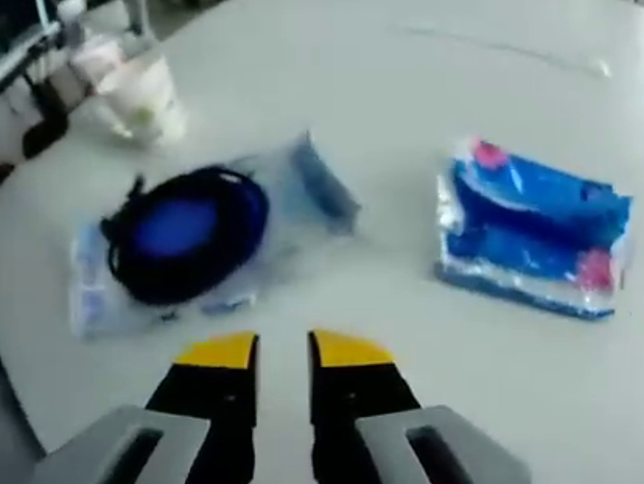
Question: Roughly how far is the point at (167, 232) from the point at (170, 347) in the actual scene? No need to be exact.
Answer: Just about 79 mm.

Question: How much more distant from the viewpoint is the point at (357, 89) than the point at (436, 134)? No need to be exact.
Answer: Approximately 49 mm.

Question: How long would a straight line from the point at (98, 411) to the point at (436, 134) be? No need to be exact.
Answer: That's roughly 309 mm.

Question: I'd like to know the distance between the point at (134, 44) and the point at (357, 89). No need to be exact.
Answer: 1456 mm or so.

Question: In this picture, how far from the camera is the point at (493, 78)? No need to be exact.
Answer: Depth: 269 mm.

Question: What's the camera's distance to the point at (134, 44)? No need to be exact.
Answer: Approximately 1150 mm.

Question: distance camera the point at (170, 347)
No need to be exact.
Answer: About 177 mm from the camera.

